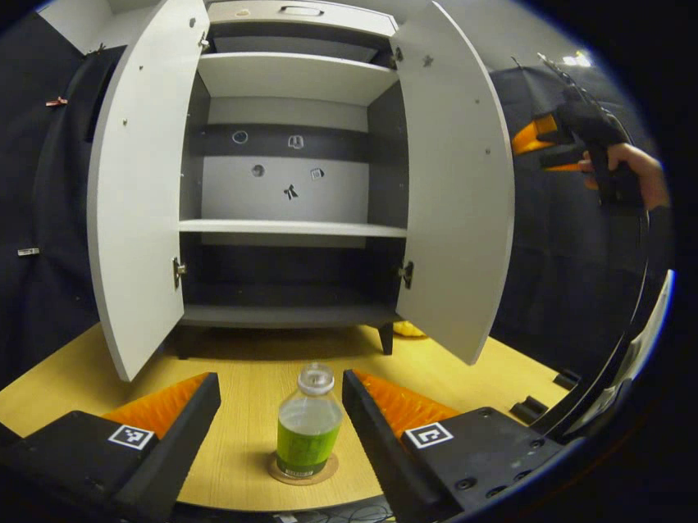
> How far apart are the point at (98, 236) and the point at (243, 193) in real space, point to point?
545 millimetres
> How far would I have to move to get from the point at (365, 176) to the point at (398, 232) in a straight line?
335 millimetres
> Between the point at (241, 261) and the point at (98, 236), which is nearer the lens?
the point at (98, 236)
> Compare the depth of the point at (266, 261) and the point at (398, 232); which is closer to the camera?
the point at (398, 232)
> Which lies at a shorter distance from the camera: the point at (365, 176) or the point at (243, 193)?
the point at (243, 193)
